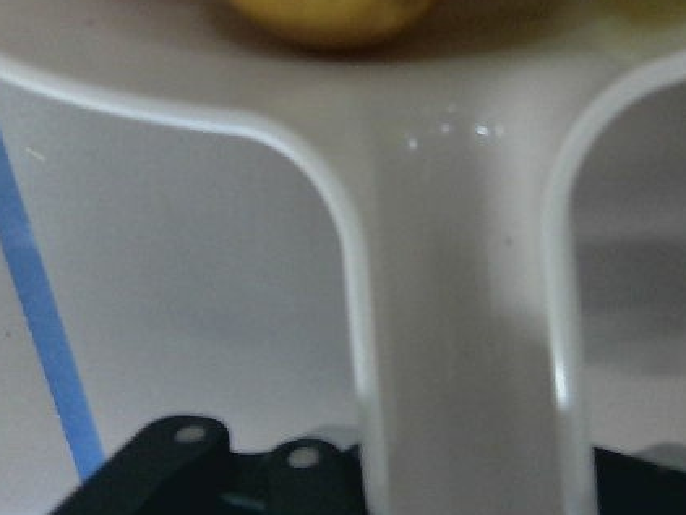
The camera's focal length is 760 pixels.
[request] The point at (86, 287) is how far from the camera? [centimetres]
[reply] I'd estimate 19.6cm.
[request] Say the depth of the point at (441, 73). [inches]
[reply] About 5.1in.
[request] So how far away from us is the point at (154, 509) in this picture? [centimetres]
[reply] Roughly 10.1cm from the viewpoint.
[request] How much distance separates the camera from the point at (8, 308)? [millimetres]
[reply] That's 202mm.
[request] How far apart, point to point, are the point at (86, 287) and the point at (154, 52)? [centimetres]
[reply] Around 7.9cm, point to point.
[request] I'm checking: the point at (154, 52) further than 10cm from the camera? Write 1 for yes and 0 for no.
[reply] 1
